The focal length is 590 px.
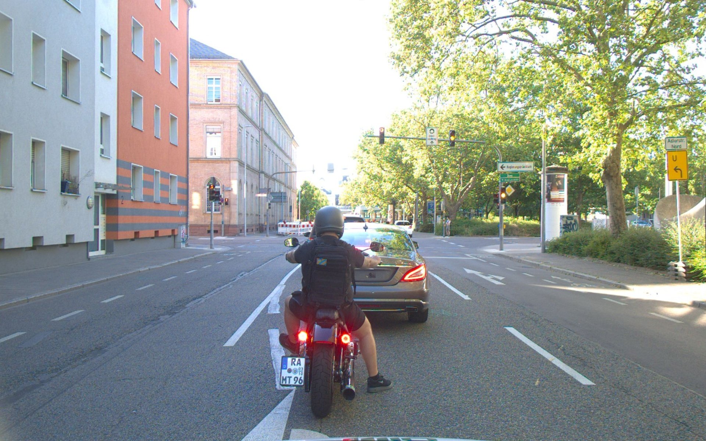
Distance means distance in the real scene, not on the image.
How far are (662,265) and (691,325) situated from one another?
875cm

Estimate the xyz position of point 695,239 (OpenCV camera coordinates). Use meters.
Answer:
(8.72, 0.55, 15.39)

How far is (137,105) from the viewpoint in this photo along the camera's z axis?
24.4 meters

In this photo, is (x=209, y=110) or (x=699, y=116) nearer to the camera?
(x=699, y=116)

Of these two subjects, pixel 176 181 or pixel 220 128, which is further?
pixel 220 128

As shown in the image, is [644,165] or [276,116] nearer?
[644,165]

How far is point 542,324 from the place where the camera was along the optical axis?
894cm

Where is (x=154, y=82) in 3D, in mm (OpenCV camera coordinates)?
(-8880, -5591, 25820)

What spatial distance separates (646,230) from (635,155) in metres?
9.77

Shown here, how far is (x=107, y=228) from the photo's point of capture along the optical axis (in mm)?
21841

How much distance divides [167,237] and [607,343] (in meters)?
23.9

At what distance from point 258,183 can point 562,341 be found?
5385 cm

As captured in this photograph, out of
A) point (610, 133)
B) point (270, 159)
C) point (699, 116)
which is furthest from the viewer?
point (270, 159)

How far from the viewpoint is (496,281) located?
49.6 ft

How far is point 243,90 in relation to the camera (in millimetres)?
50976

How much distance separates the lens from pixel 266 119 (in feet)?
208

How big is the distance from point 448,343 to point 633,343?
2.43m

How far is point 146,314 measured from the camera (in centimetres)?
993

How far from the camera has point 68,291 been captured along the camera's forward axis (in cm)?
1305

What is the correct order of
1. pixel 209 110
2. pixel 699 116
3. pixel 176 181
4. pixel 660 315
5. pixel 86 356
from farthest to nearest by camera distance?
pixel 209 110 → pixel 176 181 → pixel 699 116 → pixel 660 315 → pixel 86 356

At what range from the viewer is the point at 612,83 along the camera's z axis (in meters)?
17.6

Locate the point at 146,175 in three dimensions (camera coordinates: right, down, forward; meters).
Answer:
(-8.87, -1.63, 24.79)

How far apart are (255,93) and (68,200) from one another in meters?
40.8
